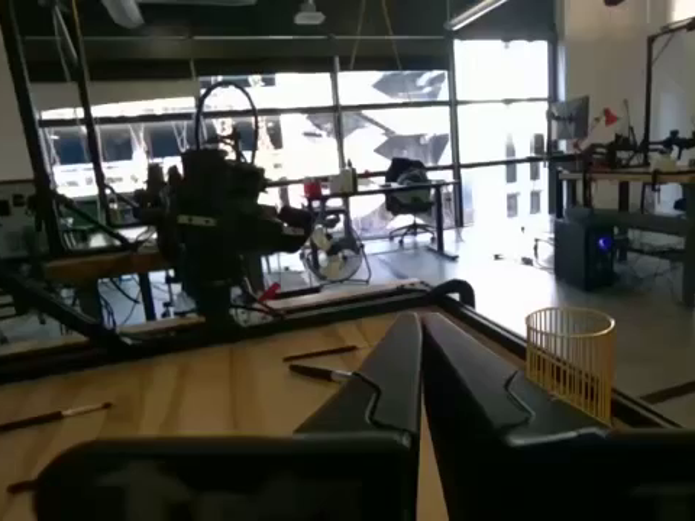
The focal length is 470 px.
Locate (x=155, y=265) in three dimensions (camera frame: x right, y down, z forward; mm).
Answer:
(-649, 17, 1657)

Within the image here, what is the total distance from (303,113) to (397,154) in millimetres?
1065

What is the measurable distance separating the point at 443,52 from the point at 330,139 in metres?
1.50

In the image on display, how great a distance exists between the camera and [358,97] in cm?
489.5

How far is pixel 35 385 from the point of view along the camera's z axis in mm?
656

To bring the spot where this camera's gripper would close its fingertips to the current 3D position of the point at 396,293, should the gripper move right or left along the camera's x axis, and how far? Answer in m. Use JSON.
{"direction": "right", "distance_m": 0.071}

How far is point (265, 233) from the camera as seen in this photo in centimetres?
57.8

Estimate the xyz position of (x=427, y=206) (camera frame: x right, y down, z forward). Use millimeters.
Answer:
(860, -578, 4977)

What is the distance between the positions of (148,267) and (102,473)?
174.5cm

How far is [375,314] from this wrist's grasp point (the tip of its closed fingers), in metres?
0.70

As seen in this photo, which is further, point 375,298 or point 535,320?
point 375,298

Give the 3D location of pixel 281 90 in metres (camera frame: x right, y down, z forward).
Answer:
(-0.657, -1.718, 4.804)

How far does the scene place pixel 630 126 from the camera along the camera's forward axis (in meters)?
3.77

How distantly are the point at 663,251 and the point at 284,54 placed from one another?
3830 mm

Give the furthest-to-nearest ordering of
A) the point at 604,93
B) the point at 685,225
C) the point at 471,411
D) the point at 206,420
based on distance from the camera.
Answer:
1. the point at 604,93
2. the point at 685,225
3. the point at 206,420
4. the point at 471,411

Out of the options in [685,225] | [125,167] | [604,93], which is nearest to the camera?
[685,225]

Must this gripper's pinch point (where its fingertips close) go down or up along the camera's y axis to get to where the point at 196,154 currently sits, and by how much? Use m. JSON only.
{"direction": "up", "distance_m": 0.151}

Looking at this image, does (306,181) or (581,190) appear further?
(306,181)

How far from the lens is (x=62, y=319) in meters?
0.68

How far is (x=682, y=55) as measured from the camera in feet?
12.34

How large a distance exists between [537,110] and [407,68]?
149.0 cm

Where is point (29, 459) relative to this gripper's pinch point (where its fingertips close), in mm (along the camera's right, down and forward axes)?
(-327, 177, 373)

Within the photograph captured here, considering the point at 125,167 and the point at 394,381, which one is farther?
the point at 125,167

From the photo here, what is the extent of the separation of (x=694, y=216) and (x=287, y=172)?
358.7cm

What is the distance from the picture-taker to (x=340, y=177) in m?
4.55

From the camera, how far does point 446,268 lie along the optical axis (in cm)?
422.1

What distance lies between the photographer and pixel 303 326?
772mm
